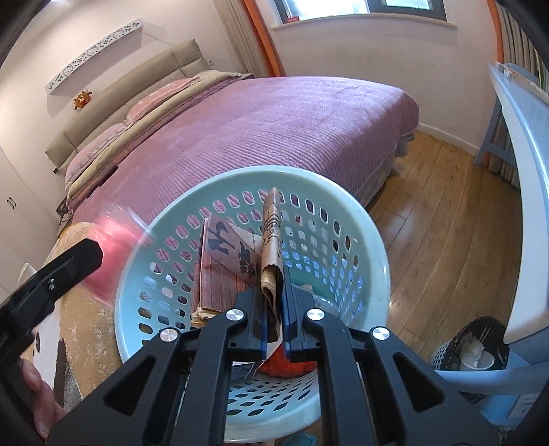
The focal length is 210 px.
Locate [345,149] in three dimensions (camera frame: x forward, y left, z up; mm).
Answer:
(539, -196, 202)

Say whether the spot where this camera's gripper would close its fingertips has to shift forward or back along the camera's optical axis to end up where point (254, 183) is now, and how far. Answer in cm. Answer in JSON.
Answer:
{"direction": "forward", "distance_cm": 10.8}

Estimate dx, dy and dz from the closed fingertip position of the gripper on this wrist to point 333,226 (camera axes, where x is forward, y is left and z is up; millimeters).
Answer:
(70, -56, 33)

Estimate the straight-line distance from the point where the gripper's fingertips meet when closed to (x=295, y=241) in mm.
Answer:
160

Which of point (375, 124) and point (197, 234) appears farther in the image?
point (375, 124)

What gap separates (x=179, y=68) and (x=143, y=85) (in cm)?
41.6

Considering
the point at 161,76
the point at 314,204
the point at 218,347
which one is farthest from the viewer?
the point at 161,76

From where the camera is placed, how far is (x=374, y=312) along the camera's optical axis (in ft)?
0.36

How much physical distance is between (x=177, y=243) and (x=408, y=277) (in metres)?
0.81

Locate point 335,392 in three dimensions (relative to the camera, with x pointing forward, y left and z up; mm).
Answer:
(42, -17, -46)

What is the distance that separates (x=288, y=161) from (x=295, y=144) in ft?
0.23

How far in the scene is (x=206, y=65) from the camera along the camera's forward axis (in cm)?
168.8

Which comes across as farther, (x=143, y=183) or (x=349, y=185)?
(x=143, y=183)

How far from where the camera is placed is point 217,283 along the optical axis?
0.354 ft

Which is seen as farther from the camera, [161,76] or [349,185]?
[161,76]

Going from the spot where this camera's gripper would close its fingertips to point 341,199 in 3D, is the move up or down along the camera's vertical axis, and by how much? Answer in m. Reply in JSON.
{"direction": "up", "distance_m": 0.055}

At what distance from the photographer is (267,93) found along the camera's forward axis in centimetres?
94.2

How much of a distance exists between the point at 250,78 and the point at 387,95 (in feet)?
5.30

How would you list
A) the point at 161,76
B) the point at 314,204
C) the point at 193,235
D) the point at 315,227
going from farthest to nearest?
the point at 161,76, the point at 193,235, the point at 315,227, the point at 314,204

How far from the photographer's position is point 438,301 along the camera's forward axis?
590mm

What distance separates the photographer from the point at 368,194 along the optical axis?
76.8cm

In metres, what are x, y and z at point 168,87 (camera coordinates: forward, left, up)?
(1.303, 0.861, 1.093)

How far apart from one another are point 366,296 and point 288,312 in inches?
2.72

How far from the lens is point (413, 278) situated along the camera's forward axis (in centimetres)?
68.4

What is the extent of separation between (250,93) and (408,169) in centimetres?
100.2

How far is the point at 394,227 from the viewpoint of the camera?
844 millimetres

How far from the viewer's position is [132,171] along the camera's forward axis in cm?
89.1
